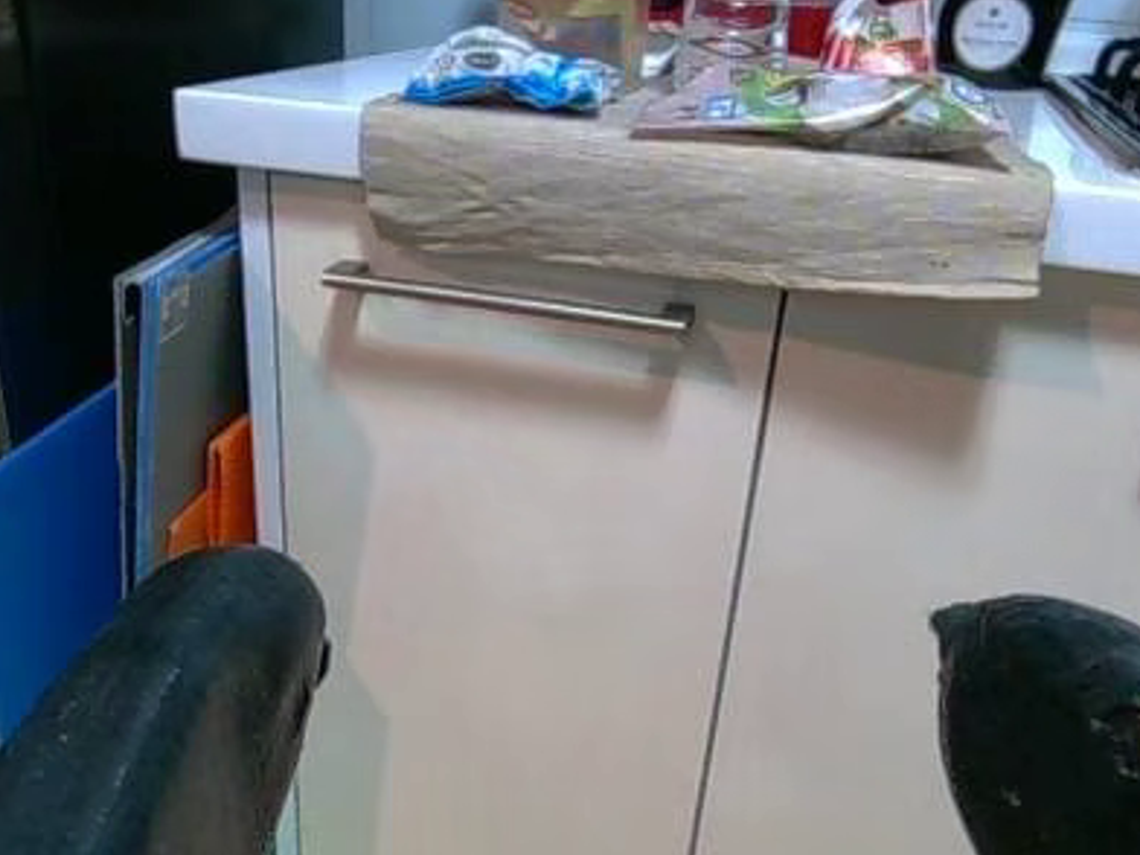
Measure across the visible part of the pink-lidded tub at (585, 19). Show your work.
True size ≈ 8.7 cm
Endpoints: (499, 5), (646, 29)
Apparent size = √((646 - 499)² + (29 - 5)²) = 149 px
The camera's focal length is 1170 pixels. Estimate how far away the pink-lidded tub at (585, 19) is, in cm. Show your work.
Distance from the camera = focal length · true size / apparent size = 1170 · 8.7 / 149 = 68.3 cm
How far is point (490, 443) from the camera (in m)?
0.66
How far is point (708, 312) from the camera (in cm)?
58.9
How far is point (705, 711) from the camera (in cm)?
69.4
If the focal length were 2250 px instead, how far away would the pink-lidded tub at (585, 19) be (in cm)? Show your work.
Distance from the camera = focal length · true size / apparent size = 2250 · 8.7 / 149 = 131.4 cm
